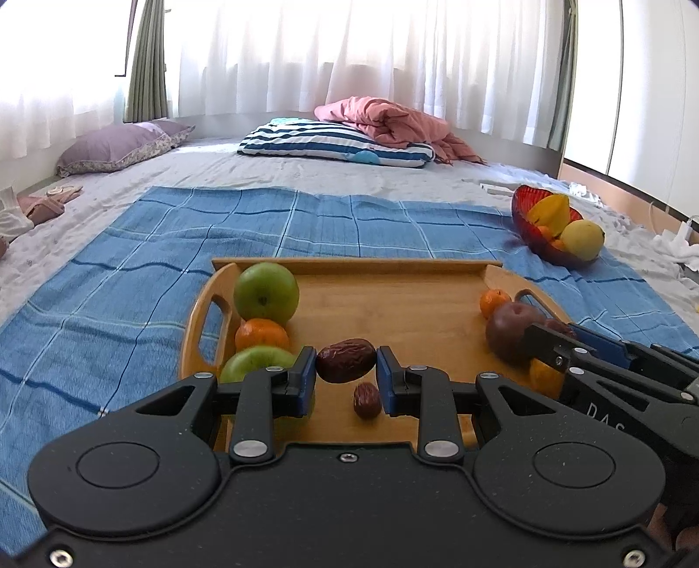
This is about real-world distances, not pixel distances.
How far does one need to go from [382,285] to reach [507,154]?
5.500 feet

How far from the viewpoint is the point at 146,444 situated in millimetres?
54

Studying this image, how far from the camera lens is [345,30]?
4.160ft

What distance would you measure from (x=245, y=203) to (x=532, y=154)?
1.751m

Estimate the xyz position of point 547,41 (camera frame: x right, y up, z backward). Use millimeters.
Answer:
(1160, 1367, -1260)

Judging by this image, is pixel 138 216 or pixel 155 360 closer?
pixel 155 360

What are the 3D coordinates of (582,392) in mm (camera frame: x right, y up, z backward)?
(92, -46, -99)

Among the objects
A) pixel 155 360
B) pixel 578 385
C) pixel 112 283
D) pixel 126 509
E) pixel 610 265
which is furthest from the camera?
pixel 610 265

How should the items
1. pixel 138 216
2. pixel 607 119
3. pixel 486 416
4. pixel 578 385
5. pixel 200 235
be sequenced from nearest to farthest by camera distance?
1. pixel 486 416
2. pixel 578 385
3. pixel 200 235
4. pixel 138 216
5. pixel 607 119

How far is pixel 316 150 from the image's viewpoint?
1.064 meters

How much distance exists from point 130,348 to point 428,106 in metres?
1.681

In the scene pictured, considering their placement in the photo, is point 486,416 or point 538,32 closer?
point 486,416

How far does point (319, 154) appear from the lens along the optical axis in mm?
1068

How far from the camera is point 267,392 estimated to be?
8.6cm

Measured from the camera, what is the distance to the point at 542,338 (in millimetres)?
161

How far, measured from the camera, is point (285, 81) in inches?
54.94

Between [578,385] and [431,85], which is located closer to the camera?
[578,385]

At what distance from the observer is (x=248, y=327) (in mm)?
236

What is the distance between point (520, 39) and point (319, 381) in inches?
78.42

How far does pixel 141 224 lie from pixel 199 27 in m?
1.435

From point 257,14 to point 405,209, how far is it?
140.7cm

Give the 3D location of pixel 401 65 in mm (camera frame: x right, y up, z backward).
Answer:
(270, 1072, -1403)

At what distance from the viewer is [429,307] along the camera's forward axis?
342 millimetres
